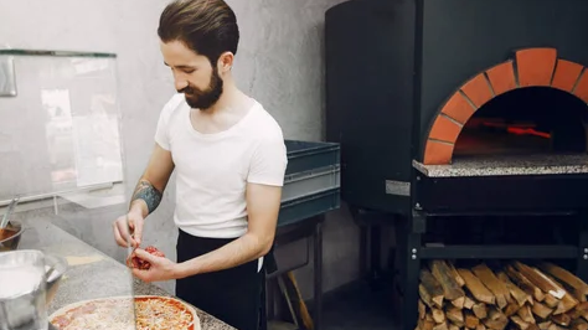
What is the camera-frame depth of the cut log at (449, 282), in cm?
263.4
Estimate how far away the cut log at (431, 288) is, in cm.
262.9
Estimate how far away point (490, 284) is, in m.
2.54
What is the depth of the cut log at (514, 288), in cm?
243.7
